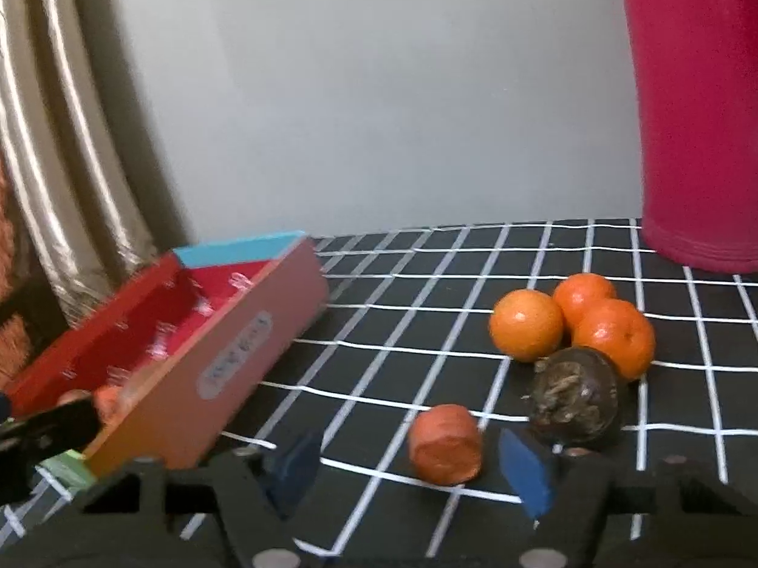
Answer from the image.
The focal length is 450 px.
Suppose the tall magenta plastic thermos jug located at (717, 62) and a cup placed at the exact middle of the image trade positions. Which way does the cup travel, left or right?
right

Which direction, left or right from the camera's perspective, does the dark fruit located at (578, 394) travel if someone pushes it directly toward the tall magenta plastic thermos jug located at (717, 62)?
right

